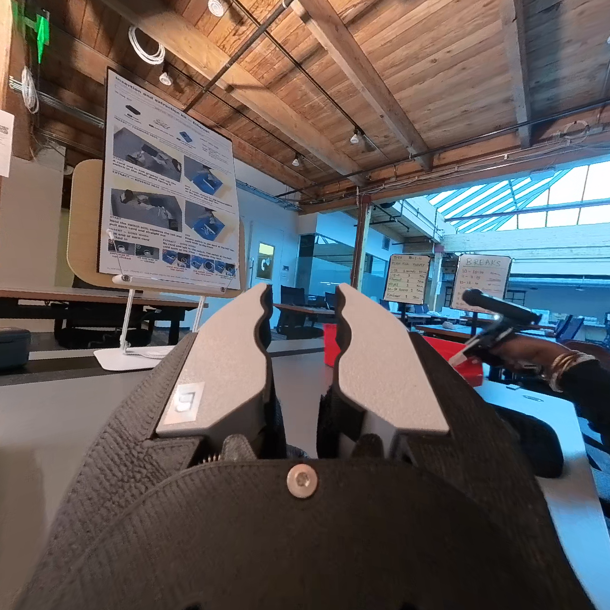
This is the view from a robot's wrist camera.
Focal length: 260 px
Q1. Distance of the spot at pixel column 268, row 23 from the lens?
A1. Its depth is about 2.04 metres.

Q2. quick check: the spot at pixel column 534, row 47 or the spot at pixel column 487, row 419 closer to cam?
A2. The spot at pixel column 487, row 419.

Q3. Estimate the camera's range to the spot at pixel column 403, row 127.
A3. 3.44 metres.

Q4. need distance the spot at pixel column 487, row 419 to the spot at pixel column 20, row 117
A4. Just about 5.75 metres.

